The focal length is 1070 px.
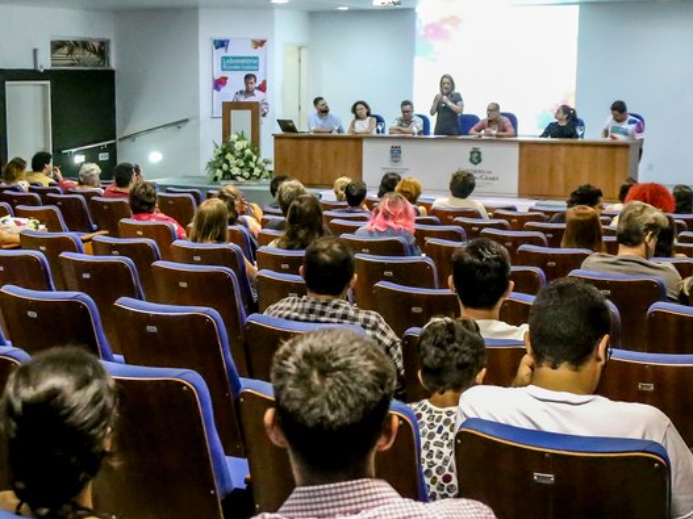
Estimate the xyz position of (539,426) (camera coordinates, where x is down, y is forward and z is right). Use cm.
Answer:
(43, 282, 48)

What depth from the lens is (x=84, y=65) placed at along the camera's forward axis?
62.4 feet

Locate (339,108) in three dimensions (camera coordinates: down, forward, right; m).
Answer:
(-2.93, 21.03, -0.16)

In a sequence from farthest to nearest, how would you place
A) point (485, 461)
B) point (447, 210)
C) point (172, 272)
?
point (447, 210), point (172, 272), point (485, 461)

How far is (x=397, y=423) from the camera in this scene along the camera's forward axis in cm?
263

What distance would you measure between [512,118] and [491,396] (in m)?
15.9

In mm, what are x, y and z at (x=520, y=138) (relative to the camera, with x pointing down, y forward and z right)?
(-1696, 15677, 2389)

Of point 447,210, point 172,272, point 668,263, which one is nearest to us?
point 172,272

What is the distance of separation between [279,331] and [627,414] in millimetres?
1447

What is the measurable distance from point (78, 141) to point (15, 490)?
17364 mm

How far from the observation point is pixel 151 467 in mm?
2957

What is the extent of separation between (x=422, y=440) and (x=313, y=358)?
99 cm

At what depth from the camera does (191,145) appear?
1901cm

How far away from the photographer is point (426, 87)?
20357 millimetres

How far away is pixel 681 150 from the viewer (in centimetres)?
1844

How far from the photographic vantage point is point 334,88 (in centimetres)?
2111

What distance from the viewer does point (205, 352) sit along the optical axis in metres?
3.84

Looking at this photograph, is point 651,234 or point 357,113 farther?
point 357,113

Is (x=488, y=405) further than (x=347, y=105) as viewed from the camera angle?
No

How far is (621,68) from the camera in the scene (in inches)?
736

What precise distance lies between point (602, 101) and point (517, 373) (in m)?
16.1

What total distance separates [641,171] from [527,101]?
2.39 metres

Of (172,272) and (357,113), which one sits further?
(357,113)
